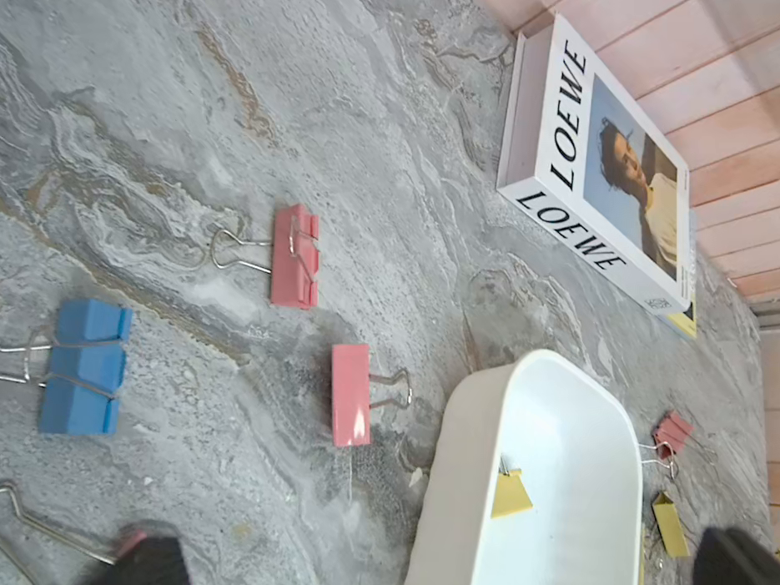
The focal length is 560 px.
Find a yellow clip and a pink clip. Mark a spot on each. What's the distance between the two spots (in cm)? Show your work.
Yellow clip: at (673, 537), depth ~ 51.3 cm
Pink clip: at (295, 254), depth ~ 29.5 cm
Offset across the image ~ 38.2 cm
Depth offset = 51.3 - 29.5 = 21.8 cm
Total distance = sqrt(offset across the image**2 + depth offset**2) = sqrt(38.2**2 + 21.8**2) = 44.0 cm
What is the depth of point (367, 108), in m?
0.379
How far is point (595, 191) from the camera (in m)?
0.487
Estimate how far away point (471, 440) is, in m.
0.325
